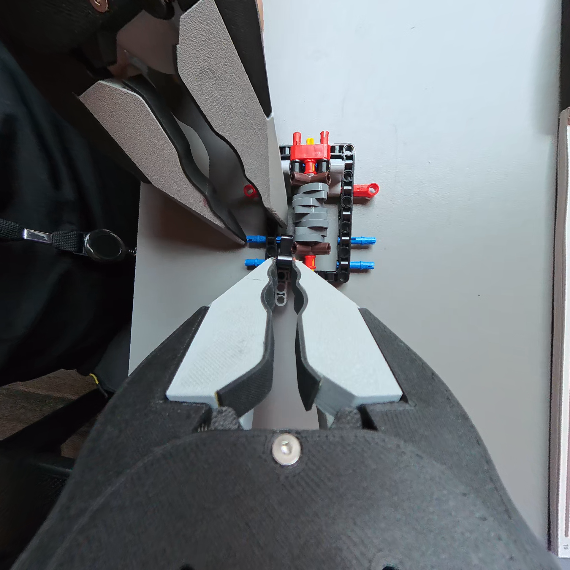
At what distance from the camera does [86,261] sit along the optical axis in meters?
0.209

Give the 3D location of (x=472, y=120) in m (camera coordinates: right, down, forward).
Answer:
(0.118, -0.104, 0.151)

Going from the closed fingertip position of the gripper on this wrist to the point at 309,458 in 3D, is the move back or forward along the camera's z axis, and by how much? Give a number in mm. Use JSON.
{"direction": "back", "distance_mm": 104}

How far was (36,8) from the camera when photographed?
8.1cm

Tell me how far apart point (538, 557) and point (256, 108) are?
15.0 centimetres

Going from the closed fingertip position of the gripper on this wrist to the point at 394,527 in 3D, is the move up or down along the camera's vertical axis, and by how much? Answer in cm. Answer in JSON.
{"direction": "down", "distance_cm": 5.5}

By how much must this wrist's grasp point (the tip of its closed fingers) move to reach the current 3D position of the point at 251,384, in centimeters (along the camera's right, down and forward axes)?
(-0.9, 4.2, -8.4)

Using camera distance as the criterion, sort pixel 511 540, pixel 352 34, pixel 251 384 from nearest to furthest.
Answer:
pixel 511 540
pixel 251 384
pixel 352 34

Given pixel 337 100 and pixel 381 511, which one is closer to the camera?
pixel 381 511

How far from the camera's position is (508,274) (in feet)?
0.495

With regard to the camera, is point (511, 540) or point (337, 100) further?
point (337, 100)

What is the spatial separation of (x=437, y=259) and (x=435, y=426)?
12.8 centimetres

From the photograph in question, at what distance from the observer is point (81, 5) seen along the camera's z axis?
8.1cm

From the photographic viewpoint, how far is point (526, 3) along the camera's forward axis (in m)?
0.145

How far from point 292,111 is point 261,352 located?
167 millimetres

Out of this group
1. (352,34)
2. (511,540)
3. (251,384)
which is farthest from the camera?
(352,34)

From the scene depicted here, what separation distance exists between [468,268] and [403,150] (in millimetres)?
88

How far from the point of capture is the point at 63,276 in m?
0.200

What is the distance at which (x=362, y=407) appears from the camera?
0.205ft

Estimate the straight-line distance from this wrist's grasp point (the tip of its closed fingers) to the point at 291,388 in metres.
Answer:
0.090

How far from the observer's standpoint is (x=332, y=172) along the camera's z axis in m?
0.142

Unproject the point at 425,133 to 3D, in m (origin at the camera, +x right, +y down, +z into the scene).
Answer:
(0.091, -0.098, 0.155)

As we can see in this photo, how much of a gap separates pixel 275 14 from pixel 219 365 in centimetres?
22.9

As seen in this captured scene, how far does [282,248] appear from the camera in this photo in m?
0.161

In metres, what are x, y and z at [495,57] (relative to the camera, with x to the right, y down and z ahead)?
(0.130, -0.141, 0.148)

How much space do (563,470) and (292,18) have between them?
337mm

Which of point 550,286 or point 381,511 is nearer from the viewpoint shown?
point 381,511
